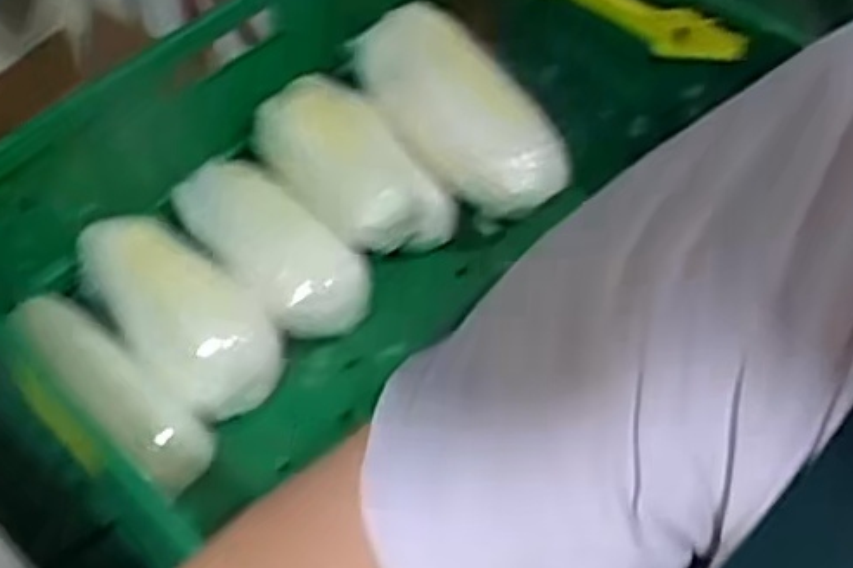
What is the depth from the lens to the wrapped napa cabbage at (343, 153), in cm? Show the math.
Opposite edges: (277, 93), (432, 248)
Real size across the view ≈ 19.4 cm
Size in pixels = √((432 - 277)² + (248 - 93)²) = 219 px
Focal length ≈ 1030 px
Distance = focal length × real size / size in pixels = 1030 × 19.4 / 219 = 91.2 cm
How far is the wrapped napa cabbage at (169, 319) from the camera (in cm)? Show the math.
Opposite edges: (88, 226), (268, 397)
Real size across the view ≈ 20.8 cm
Size in pixels = √((268 - 88)² + (397 - 226)²) = 248 px
Distance = focal length × real size / size in pixels = 1030 × 20.8 / 248 = 86.4 cm
